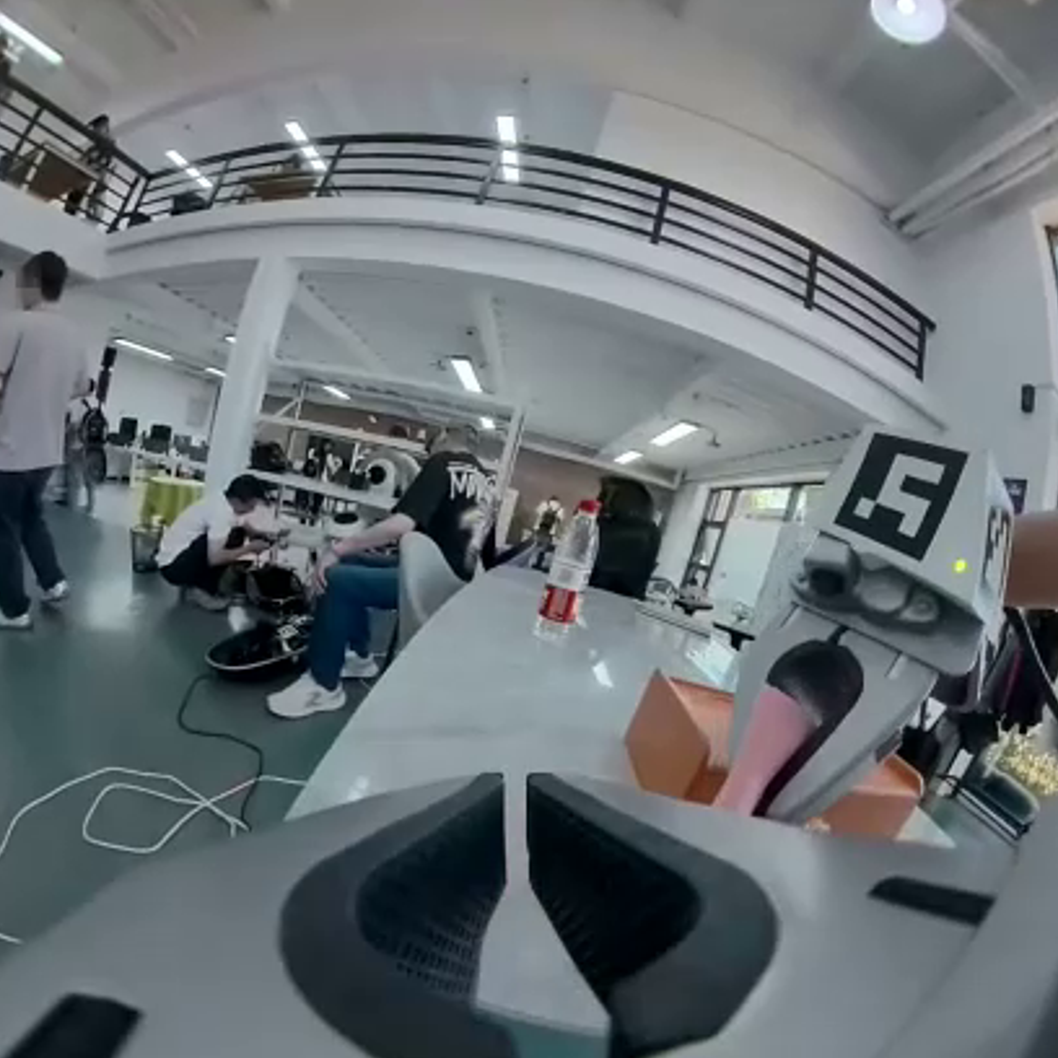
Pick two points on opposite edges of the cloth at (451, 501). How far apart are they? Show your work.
True span ≈ 33.8 cm
Edge pixels: (421, 471), (485, 536)
Span in the image = √((485 - 421)² + (536 - 471)²) = 91 px
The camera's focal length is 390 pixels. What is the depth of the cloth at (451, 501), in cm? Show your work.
Depth = focal length · true span / span in the image = 390 · 33.8 / 91 = 144.9 cm
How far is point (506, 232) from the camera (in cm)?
200.6
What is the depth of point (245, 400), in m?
2.38
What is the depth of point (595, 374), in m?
4.01
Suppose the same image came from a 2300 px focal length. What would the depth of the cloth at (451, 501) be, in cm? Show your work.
Depth = focal length · true span / span in the image = 2300 · 33.8 / 91 = 854.3 cm
